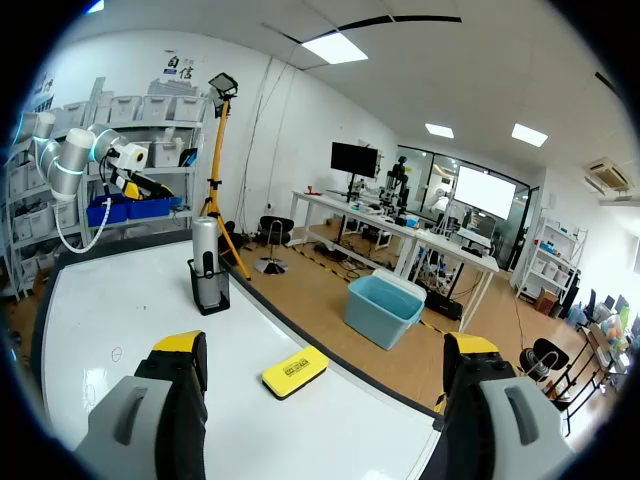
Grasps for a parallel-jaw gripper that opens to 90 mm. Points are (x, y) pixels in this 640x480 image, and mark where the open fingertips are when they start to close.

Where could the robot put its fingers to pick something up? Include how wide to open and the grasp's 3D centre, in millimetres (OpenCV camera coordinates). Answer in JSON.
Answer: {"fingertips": [[285, 355], [313, 394]], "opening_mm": 89, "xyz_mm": [-43, 210, 295]}

